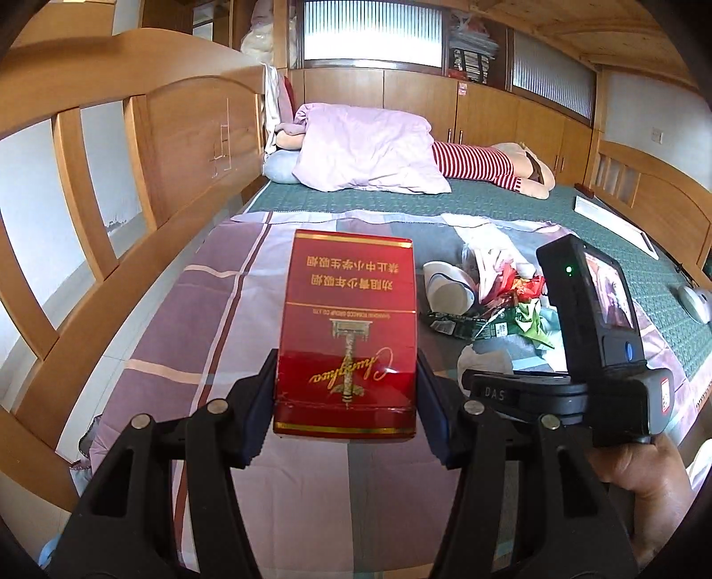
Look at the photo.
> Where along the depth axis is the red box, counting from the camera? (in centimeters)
10.6 cm
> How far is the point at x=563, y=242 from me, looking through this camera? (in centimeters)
11.2 cm
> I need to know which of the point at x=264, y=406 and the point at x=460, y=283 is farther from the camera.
The point at x=460, y=283
